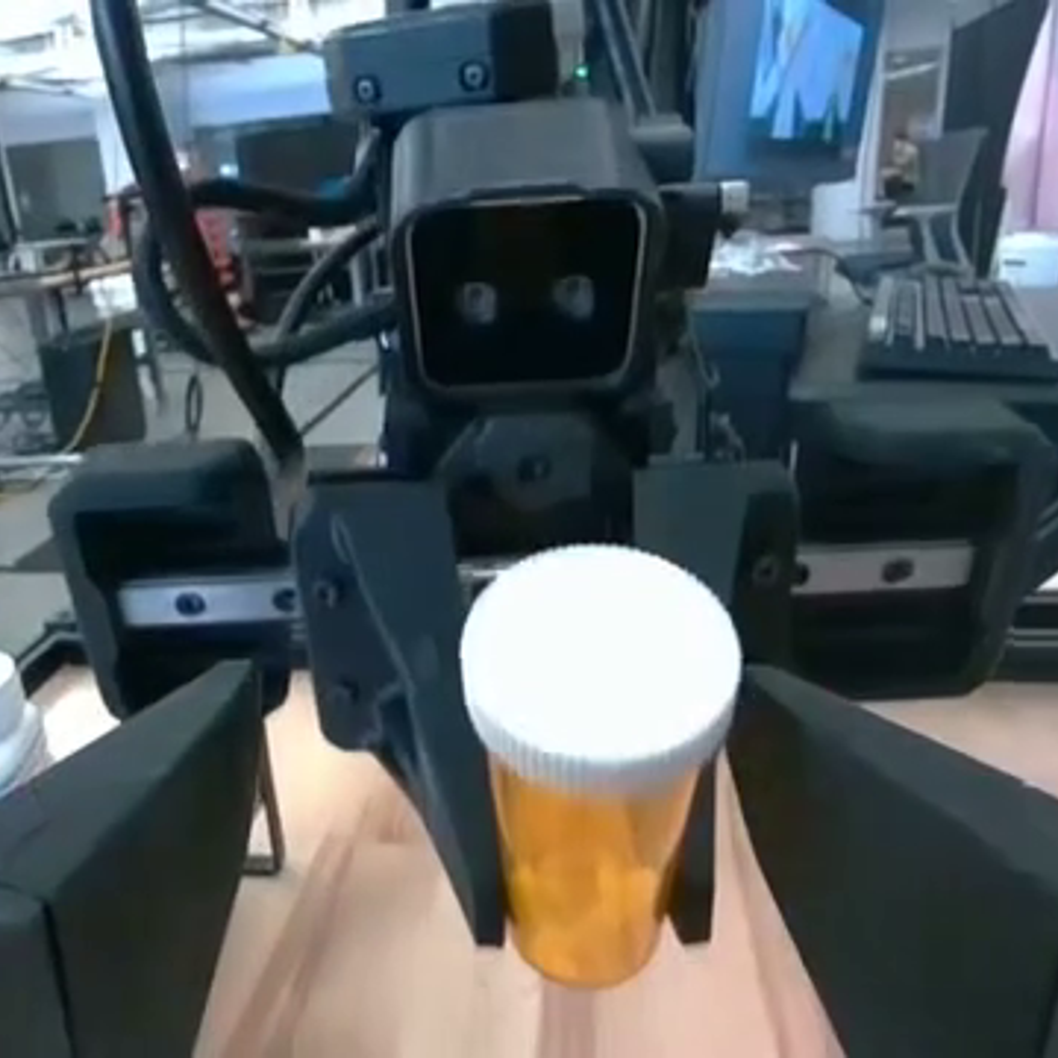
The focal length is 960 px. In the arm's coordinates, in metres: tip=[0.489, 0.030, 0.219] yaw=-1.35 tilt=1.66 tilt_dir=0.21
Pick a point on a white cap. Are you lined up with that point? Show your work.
White cap: at (601, 650)
Going straight down, the gripper lands at: (505, 844)
Offset right in the picture ~ 0.009 m
Offset up in the picture ~ -0.014 m (measured parallel to the ground, though from here the point appears above the landing spot)
Picture right, in the arm's axes = (cos(yaw), sin(yaw)) = (cos(-1.35), sin(-1.35)) = (0.219, -0.976)
Picture up, in the arm's axes = (-sin(yaw), cos(yaw)) = (0.976, 0.219)
Move = offset right * picture right + offset up * picture up = 0.009 * (0.219, -0.976) + (-0.014) * (0.976, 0.219) = (-0.012, -0.012) m
New position = tip + move = (0.489, 0.030) + (-0.012, -0.012) = (0.477, 0.018) m
Distance to move = sqrt((-0.012)**2 + (-0.012)**2) = 0.017 m
Lined up (within 0.02 m)? 0.017 < 0.02, so yes
